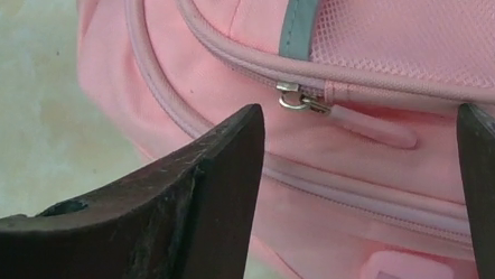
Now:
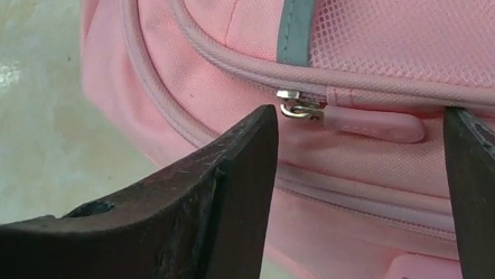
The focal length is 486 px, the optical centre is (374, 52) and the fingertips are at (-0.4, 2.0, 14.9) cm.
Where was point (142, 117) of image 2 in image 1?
[140, 109]
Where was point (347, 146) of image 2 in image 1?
[338, 141]
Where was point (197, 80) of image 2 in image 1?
[198, 74]
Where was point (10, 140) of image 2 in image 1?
out of view
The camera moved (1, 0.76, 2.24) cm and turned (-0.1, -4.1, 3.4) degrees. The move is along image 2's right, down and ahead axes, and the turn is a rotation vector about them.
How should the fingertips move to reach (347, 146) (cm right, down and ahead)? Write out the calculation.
In image 1: (338, 141)
Lens distortion: small
With the camera's turn undone = (338, 141) rotated by (0.1, 4.1, -3.4) degrees = (378, 141)
Disparity in x = 378 - 347 = 31 px
Pixels from centre = 378 - 374 = 4 px
Depth = (focal length · move right - pixels from centre · move ahead) / disparity = (486 · 1 - 4 · 2.24) / 31 = (486 - 8.96) / 31 = 477.04 / 31 = 15.4 cm
Right of the camera = (x - centre x) · depth / focal length = (347 - 374) · 15.4 / 486 = -0.9 cm
Down from the camera = (y - centre y) · depth / focal length = (146 - 52) · 15.4 / 486 = 3.0 cm
From the fingertips = (right, down, depth) - fingertips = (-0.9, 3.0, 15.4) - (-0.4, 2.0, 14.9) = (-0.5, 1.0, 0.5) cm
If I closed now, would that point be between the fingertips? yes
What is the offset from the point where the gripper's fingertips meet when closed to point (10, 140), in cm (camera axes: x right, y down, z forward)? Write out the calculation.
In image 1: out of view, so can't triangulate
Depth ≈ 28.5 cm
Right of the camera ≈ -21.7 cm
Down from the camera ≈ 5.2 cm
From the fingertips = (right, down, depth) - fingertips = (-21.7, 5.2, 28.5) - (-0.4, 2.0, 14.9) = (-21.3, 3.2, 13.6) cm
If I closed now, would that point be between the fingertips? no
